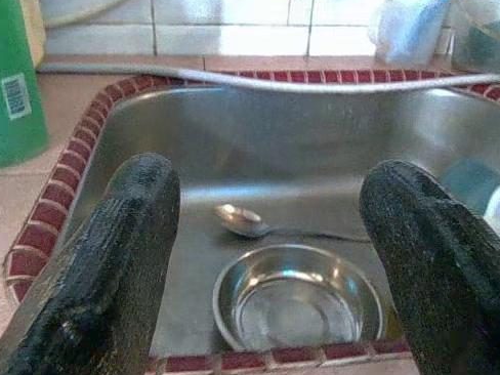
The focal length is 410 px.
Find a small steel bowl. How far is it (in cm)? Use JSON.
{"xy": [296, 299], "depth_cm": 39.5}
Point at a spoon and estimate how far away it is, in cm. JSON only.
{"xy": [248, 223], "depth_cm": 46.5}
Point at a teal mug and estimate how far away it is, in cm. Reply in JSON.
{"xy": [484, 196], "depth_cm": 32.0}
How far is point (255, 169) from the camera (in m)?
0.489
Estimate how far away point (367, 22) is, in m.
0.517
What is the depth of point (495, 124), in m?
0.425
